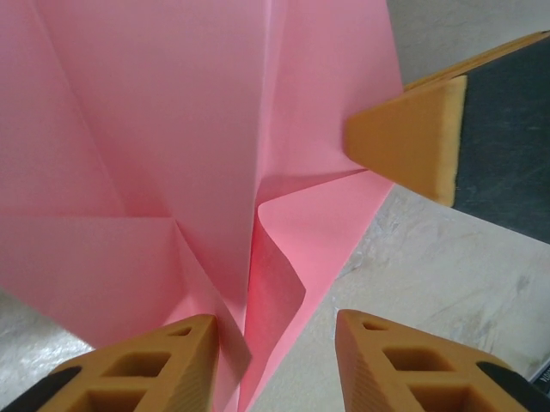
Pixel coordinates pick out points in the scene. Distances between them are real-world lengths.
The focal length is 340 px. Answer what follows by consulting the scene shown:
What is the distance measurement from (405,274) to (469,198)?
106mm

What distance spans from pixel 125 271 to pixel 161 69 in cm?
5.9

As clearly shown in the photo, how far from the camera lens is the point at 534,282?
0.959ft

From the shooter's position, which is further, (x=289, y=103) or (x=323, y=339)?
(x=323, y=339)

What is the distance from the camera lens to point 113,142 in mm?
95

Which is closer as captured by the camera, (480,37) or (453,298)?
(480,37)

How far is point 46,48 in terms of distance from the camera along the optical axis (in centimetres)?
8.6

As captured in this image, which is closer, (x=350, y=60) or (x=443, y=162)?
(x=443, y=162)

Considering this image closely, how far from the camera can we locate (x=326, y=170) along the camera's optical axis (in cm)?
11.9

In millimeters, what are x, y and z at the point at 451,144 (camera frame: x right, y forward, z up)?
(48, 89, 16)

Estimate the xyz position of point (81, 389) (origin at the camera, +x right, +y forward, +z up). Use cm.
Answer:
(-3.3, 5.8, -3.2)

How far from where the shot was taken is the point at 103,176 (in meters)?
0.10

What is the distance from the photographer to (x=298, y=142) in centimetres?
11.5

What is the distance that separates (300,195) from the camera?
0.12 m

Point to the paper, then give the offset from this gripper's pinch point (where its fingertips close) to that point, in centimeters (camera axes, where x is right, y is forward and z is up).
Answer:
[172,154], offset (-2.9, 0.3, 4.8)

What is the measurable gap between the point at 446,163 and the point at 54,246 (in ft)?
0.36

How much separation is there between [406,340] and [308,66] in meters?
0.09

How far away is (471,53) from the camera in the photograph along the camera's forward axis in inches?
7.24
